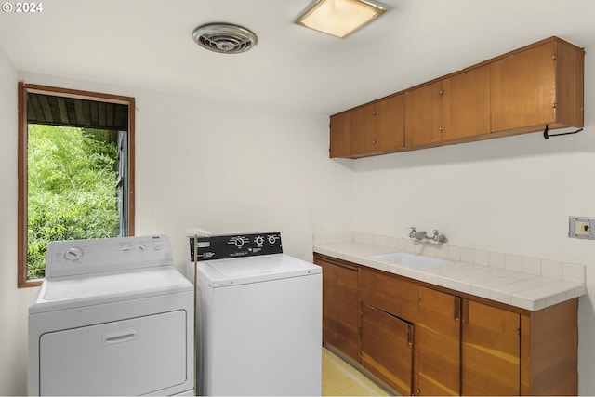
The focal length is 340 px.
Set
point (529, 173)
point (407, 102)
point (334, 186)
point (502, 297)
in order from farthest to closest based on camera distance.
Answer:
point (334, 186) > point (407, 102) > point (529, 173) > point (502, 297)

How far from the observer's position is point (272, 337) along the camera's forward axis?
83.4 inches

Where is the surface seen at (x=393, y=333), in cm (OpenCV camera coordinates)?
(70, 98, 247)

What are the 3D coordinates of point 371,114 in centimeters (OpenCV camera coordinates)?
(66, -75, 304)

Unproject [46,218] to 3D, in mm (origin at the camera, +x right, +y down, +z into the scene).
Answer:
(-1798, 140, 2432)

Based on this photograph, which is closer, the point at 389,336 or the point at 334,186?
the point at 389,336

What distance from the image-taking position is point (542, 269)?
7.05 feet

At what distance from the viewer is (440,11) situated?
1555mm

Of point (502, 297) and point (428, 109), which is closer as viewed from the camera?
point (502, 297)

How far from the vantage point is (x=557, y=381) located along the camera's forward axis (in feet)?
6.15

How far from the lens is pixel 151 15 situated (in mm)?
1586

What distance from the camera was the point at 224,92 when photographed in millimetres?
2742

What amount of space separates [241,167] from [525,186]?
2.20 meters

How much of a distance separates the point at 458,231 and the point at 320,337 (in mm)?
1350

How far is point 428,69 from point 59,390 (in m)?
2.74

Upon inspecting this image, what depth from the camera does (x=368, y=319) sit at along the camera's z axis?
2.73 meters

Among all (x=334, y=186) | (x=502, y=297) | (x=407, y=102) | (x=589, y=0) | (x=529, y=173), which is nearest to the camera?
(x=589, y=0)

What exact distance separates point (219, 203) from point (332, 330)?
157 cm

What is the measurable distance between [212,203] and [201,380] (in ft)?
4.52

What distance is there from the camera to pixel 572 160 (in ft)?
6.66

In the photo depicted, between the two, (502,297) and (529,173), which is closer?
(502,297)

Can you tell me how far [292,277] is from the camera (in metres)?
2.22

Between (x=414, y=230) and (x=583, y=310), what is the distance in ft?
4.05
